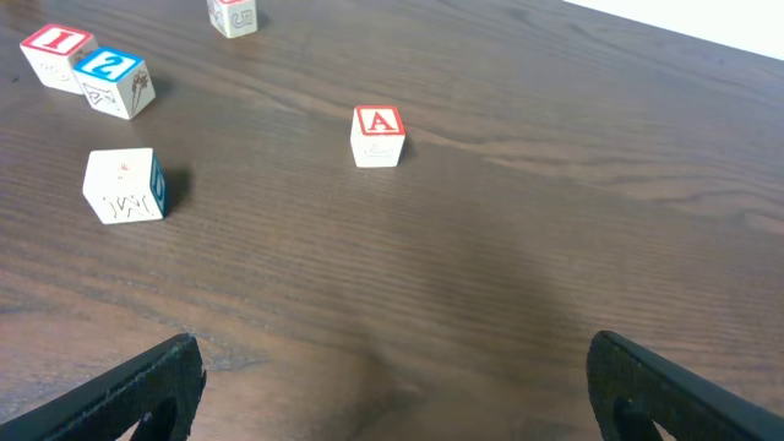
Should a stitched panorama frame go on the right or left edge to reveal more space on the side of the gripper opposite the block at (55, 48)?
right

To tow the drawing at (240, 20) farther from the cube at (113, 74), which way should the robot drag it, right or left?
right

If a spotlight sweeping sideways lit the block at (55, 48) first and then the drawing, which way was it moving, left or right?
right

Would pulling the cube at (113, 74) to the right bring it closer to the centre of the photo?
yes

